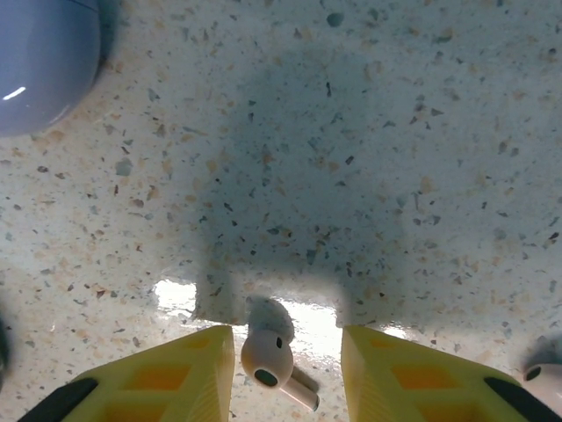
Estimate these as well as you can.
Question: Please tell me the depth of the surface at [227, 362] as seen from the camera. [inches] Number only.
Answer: 3.4

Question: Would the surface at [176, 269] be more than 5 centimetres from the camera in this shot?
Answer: yes

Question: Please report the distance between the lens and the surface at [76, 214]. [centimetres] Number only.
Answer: 9.4

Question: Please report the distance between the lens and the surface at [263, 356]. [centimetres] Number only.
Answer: 9.0

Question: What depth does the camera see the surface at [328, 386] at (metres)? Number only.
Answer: 0.106

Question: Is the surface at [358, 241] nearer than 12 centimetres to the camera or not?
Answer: yes

